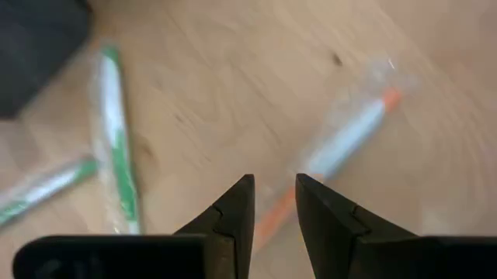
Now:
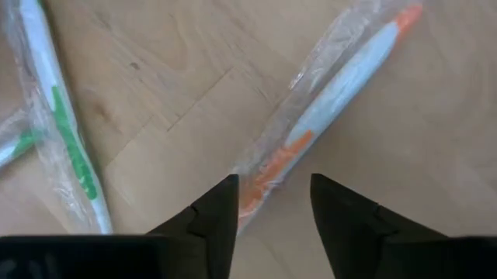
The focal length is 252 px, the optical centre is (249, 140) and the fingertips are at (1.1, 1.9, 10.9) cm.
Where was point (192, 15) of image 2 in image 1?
[225, 86]
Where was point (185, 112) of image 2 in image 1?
[212, 156]
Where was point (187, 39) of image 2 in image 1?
[219, 102]
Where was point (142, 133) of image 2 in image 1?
[177, 171]
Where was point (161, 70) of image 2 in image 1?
[197, 123]
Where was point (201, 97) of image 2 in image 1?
[226, 145]
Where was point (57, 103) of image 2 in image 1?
[118, 142]
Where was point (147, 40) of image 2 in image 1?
[189, 101]
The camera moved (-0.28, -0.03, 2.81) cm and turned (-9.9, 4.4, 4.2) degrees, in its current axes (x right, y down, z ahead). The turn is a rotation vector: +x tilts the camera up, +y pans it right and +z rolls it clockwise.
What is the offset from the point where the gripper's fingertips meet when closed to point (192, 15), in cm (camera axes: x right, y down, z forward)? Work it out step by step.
Match in image 1: (225, 86)
Lens distortion: small
Corrected for the turn = (225, 86) rotated by (9.9, -4.4, -4.2) degrees = (198, 40)
Parallax in y = 40 − 15 = 25 px
Pixels from centre = 40 − 140 = -100 px
Depth = (focal length × move down − pixels from centre × move ahead) / parallax = (252 × (-0.03) − (-100) × 2.81) / 25 = (-7.56 − (-281)) / 25 = 273.44 / 25 = 10.9 cm
Right of the camera = (x − centre x) × depth / focal length = (192 − 249) × 10.9 / 252 = -2.5 cm
Down from the camera = (y − centre y) × depth / focal length = (15 − 140) × 10.9 / 252 = -5.4 cm
Offset = (right, down, depth) − fingertips = (-2.5, -5.4, 10.9) − (1.1, 1.9, 10.9) = (-3.6, -7.3, 0.0) cm
Between the fingers? no
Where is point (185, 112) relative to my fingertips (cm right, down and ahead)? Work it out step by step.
Match in image 1: (212, 156)
Lens distortion: small
Corrected for the turn = (212, 156) rotated by (9.9, -4.4, -4.2) degrees = (191, 116)
Parallax in x = 191 − 185 = 6 px, too small to triangulate
Depth by eye ≈ 12.4 cm
Right of the camera = (x − centre x) × depth / focal length = (185 − 249) × 12.4 / 252 = -3.1 cm
Down from the camera = (y − centre y) × depth / focal length = (112 − 140) × 12.4 / 252 = -1.4 cm
Offset = (right, down, depth) − fingertips = (-3.1, -1.4, 12.4) − (1.1, 1.9, 10.9) = (-4.2, -3.3, 1.5) cm
Between the fingers? no
